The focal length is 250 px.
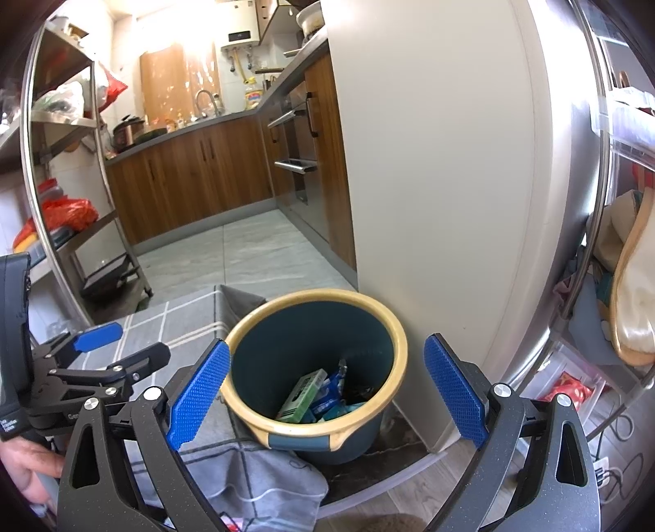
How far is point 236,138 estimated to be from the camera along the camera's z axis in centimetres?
149.7

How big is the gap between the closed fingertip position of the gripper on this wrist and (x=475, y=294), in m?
0.158

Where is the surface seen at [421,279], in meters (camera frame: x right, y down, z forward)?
(0.111, 0.011, 0.286)

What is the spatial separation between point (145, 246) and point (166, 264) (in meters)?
0.471

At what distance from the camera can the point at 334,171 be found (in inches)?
26.71

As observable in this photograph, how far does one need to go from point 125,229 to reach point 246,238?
105.5cm

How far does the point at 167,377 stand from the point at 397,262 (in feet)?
1.323

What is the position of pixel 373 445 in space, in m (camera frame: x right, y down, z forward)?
(0.087, 0.337, 0.398)

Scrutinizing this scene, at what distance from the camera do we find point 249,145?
1555 mm

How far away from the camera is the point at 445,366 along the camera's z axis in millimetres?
88

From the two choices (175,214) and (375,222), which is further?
(175,214)

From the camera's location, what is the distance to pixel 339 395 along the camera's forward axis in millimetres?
405

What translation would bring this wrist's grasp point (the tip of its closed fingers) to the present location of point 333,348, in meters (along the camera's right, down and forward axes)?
(0.009, 0.112, 0.337)

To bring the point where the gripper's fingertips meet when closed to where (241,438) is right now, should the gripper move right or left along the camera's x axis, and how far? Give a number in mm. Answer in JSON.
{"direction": "left", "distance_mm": 108}

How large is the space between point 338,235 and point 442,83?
0.656 meters

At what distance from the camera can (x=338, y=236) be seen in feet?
2.646

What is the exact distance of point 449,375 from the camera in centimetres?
8.4

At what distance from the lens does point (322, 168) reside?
2.475ft

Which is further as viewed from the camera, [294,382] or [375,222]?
[294,382]

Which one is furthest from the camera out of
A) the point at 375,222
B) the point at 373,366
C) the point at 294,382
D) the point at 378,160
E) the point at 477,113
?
the point at 294,382

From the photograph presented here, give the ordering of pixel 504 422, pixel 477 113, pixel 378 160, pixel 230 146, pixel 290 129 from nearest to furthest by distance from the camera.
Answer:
pixel 504 422 < pixel 477 113 < pixel 378 160 < pixel 290 129 < pixel 230 146

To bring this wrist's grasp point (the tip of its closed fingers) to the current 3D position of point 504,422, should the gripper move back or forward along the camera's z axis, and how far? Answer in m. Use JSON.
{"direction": "back", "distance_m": 0.079}

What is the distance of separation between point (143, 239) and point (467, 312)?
203.0cm

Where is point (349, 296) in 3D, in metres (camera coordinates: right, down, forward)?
(0.033, 0.042, 0.403)

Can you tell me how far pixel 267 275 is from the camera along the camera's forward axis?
1032 mm

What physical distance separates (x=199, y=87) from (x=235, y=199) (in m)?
1.199
